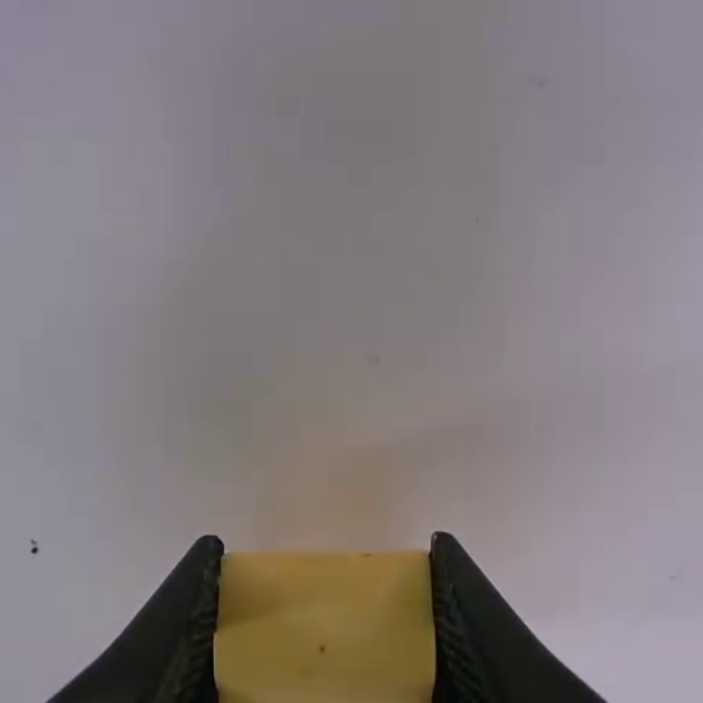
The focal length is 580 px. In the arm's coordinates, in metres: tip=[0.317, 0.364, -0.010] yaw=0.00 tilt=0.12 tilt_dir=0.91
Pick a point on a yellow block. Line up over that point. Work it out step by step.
Yellow block: pixel (324, 630)
Where the gripper would land: (329, 568)
Error right in the picture ≈ -0.001 m
Error up in the picture ≈ 0.002 m
Picture right, in the arm's axes = (cos(yaw), sin(yaw)) = (cos(0.00), sin(0.00)) = (1.000, 0.000)
Picture up, in the arm's axes = (-sin(yaw), cos(yaw)) = (0.000, 1.000)
Move = error right × picture right + error up × picture up = -0.001 × (1.000, 0.000) + 0.002 × (0.000, 1.000) = (-0.001, 0.002) m
Goal = tip + move = (0.317, 0.364) + (-0.001, 0.002) = (0.316, 0.366) m
Length of the move = √((-0.001)² + 0.002²) = 0.002 m
Lined up before the move (within 0.02 m)? 0.002 < 0.02, so yes
